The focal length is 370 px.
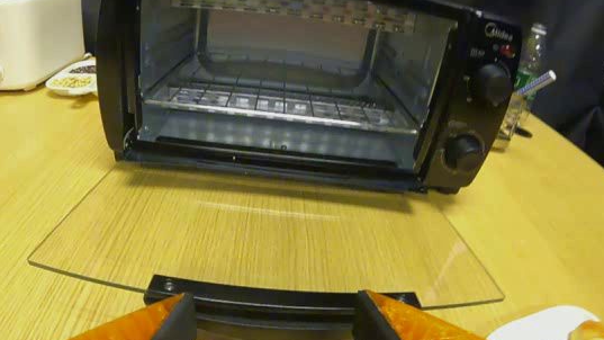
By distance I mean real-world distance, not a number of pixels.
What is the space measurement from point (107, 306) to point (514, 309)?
0.872 feet

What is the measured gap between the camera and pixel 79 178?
0.264m

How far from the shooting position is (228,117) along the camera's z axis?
0.308 m

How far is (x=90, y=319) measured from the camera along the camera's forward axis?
15.9 centimetres

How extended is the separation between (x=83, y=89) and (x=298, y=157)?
0.304 meters

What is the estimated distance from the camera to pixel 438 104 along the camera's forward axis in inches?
10.53

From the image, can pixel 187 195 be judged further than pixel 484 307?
Yes

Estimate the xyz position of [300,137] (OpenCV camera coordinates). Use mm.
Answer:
(-1, -31, 308)

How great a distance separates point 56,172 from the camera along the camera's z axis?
263mm

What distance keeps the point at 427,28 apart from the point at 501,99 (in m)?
0.092

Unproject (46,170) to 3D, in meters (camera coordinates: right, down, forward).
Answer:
(-0.227, 0.005, 0.263)

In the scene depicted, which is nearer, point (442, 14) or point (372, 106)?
point (442, 14)

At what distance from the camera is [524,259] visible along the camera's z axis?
25.8cm

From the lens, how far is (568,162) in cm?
46.0

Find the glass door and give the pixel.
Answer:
[264,231]

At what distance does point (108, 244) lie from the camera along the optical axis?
212 mm

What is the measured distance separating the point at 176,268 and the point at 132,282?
0.098 ft

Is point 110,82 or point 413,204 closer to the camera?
point 110,82
